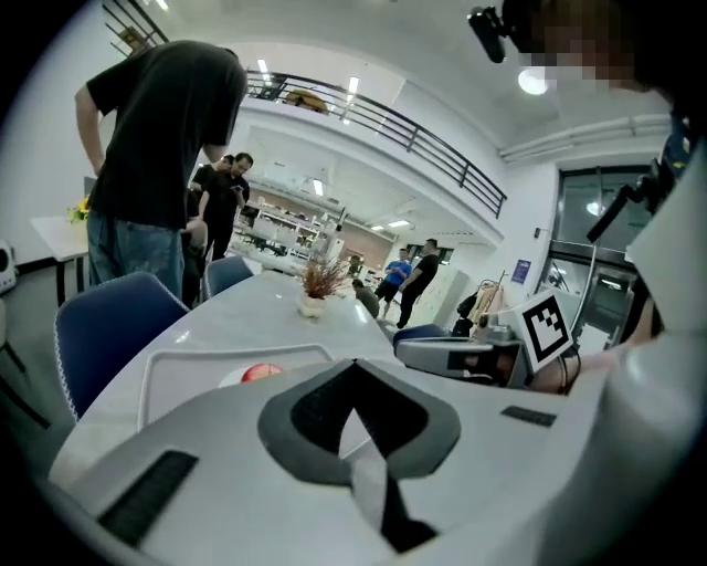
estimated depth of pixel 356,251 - 5.40 m.
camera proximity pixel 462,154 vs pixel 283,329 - Pixel 283,329.
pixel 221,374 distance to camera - 0.24 m.
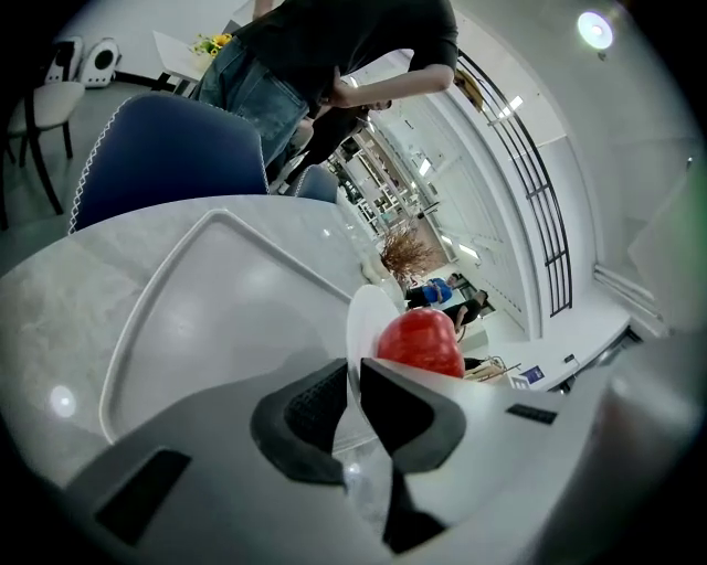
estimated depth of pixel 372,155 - 2.01 m.
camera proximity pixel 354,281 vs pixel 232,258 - Pixel 232,258.
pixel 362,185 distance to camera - 2.16 m.
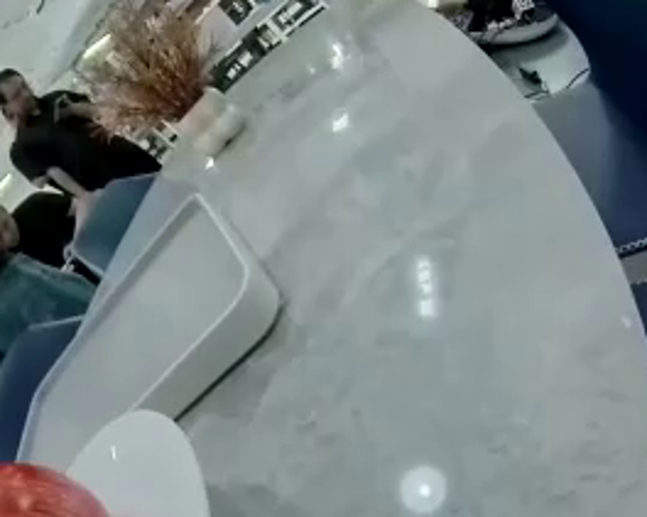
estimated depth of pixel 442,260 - 0.19 m.
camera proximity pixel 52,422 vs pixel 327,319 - Pixel 327,319.
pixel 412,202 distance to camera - 0.23 m.
